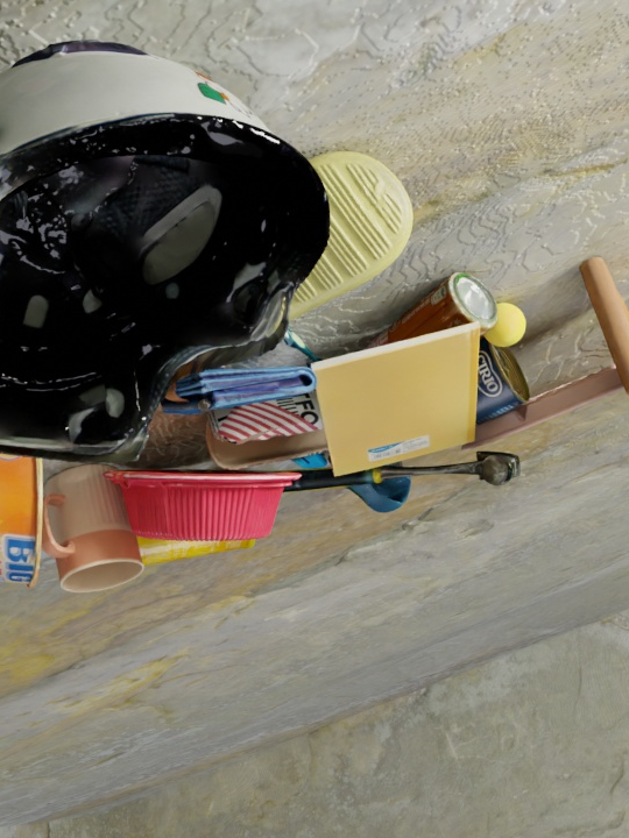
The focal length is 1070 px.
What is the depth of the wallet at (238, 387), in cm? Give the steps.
Opposite edges: (162, 404), (316, 378)
Real size ≈ 13.3 cm
Size in the image = √((316 - 162)² + (404 - 378)²) = 156 px
Depth = focal length · real size / size in the image = 1070 · 13.3 / 156 = 91.2 cm
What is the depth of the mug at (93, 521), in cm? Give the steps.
Opposite edges: (64, 469), (108, 589)
Real size ≈ 12.6 cm
Size in the image = √((108 - 64)² + (589 - 469)²) = 128 px
Depth = focal length · real size / size in the image = 1070 · 12.6 / 128 = 105.3 cm
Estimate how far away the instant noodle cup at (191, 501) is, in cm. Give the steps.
Opposite edges: (107, 474), (300, 476)
Real size ≈ 18.7 cm
Size in the image = √((300 - 107)² + (476 - 474)²) = 193 px
Depth = focal length · real size / size in the image = 1070 · 18.7 / 193 = 103.7 cm
